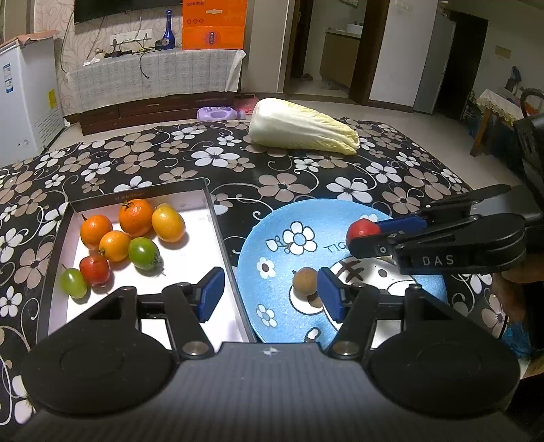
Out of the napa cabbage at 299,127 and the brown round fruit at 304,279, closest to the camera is the brown round fruit.
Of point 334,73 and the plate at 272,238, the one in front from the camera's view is the plate at 272,238.
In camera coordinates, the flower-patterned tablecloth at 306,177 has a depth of 38.8 cm.
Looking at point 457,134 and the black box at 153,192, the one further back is point 457,134.
